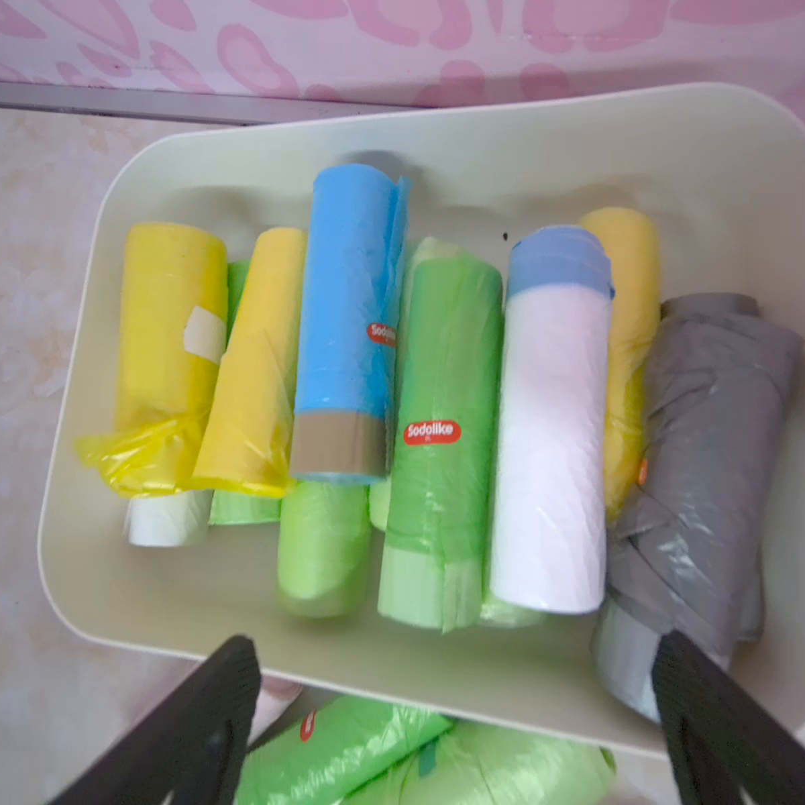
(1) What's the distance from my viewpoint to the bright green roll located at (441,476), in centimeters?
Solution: 18.9
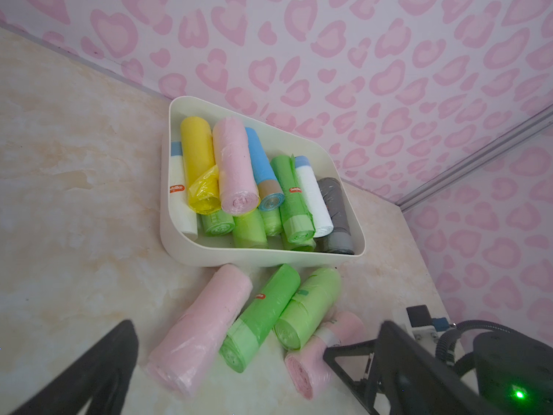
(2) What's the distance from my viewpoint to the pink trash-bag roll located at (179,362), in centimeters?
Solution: 23.6
